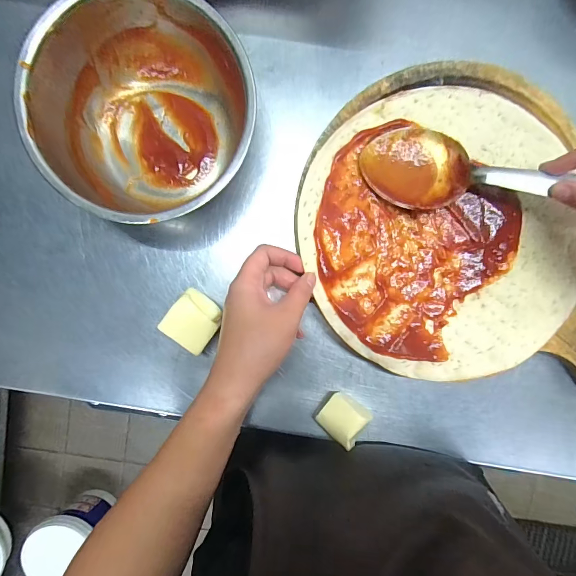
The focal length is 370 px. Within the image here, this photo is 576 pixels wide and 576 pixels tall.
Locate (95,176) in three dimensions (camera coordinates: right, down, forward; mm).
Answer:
(-171, -98, 343)

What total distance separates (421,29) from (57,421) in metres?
1.357

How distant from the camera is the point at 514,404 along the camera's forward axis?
0.360 metres

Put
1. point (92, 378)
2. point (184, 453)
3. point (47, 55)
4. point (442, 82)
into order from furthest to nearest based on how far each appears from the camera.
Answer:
point (92, 378) → point (442, 82) → point (47, 55) → point (184, 453)

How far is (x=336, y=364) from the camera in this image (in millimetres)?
362

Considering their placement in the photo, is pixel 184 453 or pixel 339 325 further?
pixel 339 325

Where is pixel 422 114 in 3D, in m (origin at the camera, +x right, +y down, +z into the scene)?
(0.118, -0.149, 0.329)

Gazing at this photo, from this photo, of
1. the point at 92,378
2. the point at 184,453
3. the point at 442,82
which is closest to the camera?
the point at 184,453

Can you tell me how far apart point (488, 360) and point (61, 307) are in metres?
0.415

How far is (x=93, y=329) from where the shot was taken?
36.9 cm

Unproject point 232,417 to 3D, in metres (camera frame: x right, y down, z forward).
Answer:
(-0.041, 0.098, 0.267)

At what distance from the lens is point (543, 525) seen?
1.194 m

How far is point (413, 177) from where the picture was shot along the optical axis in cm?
32.5

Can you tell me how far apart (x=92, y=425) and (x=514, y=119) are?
4.617ft

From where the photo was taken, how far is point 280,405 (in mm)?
361

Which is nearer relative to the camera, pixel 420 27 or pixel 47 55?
pixel 47 55

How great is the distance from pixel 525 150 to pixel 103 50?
376 mm

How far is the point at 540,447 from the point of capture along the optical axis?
0.360m

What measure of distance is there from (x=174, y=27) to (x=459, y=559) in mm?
419

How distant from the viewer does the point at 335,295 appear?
0.325 meters

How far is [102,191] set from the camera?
33.8cm

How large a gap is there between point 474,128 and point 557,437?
0.319 m
